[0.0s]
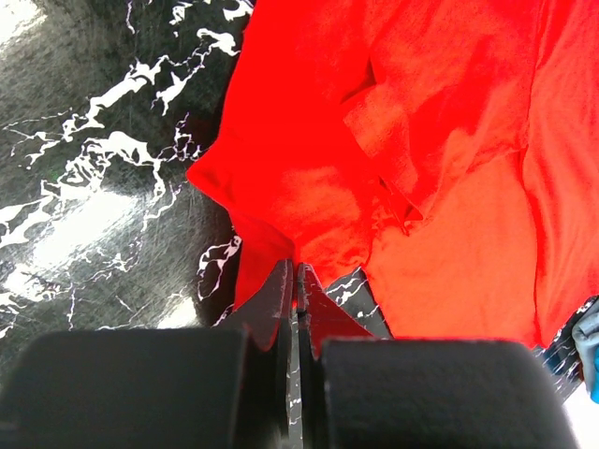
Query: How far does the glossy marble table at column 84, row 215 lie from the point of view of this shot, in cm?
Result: 19.9 cm.
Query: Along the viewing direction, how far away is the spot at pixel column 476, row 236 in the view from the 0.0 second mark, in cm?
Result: 36.7 cm.
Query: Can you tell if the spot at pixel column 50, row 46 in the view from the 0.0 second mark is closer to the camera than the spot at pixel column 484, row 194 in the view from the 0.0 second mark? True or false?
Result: True.
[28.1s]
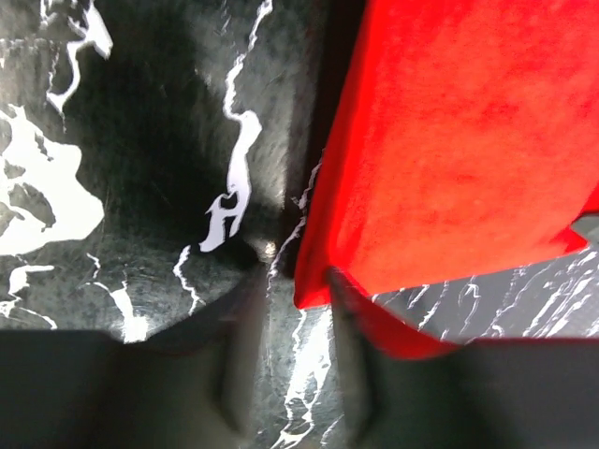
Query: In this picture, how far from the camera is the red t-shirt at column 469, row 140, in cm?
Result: 15.3 cm.
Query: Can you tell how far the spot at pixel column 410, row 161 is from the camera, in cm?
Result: 14.5 cm.
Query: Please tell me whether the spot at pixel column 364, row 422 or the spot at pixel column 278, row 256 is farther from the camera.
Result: The spot at pixel column 278, row 256.
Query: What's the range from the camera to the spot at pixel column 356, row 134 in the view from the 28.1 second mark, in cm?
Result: 12.5 cm.
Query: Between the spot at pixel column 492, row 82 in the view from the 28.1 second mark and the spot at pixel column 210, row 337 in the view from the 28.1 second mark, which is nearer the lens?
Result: The spot at pixel column 210, row 337 in the view from the 28.1 second mark.
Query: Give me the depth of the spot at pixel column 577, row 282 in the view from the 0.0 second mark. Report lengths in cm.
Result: 50.8 cm.
